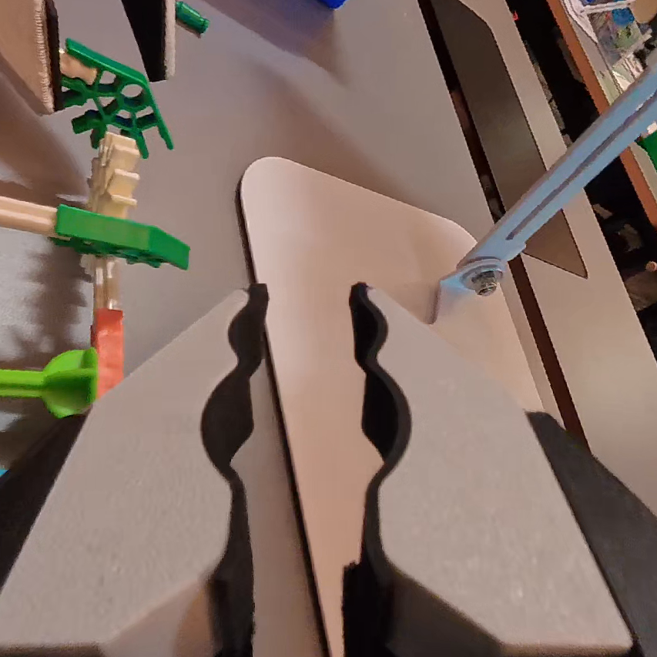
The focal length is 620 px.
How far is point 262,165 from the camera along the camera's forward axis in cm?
24.8

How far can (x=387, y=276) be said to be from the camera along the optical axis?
272 mm

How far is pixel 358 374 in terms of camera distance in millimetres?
231

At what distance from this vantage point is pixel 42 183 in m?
0.179

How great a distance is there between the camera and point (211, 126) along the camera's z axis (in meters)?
0.241

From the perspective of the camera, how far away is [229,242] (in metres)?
0.220

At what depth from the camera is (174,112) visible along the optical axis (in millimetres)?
230

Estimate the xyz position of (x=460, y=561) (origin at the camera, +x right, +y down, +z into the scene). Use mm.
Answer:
(15, 27, 71)

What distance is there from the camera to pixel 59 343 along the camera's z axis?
16.1 cm

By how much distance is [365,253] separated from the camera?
0.269 metres

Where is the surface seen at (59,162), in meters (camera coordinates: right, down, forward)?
(-0.082, -0.050, 0.187)
